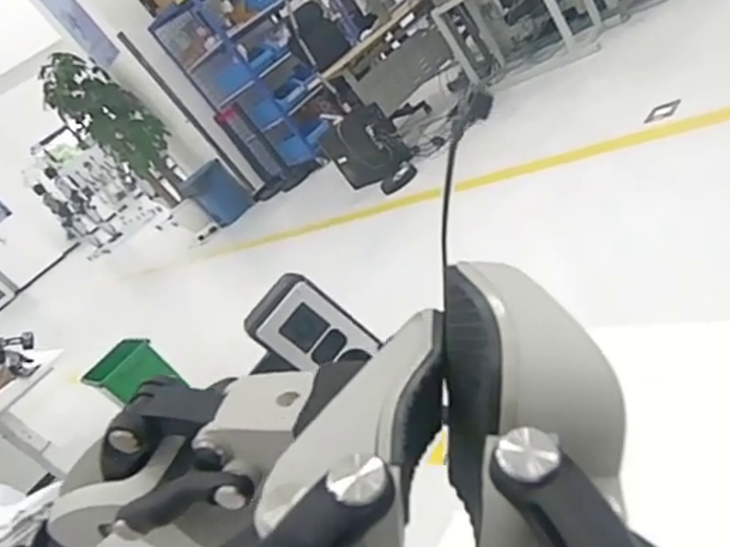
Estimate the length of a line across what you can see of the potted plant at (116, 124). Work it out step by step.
Physical span ≈ 122.7 cm
Opposite edges: (42, 66), (170, 166)
Apparent span = sqrt((170 - 42)^2 + (166 - 66)^2) = 162 px
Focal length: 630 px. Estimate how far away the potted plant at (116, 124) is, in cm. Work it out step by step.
Distance = focal length * physical span / apparent span = 630 * 122.7 / 162 = 477.2 cm
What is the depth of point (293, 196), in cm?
483.2
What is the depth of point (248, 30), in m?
4.50
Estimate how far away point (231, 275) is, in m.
4.17
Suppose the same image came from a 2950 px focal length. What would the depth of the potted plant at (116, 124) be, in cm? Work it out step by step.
Distance = focal length * physical span / apparent span = 2950 * 122.7 / 162 = 2234.4 cm
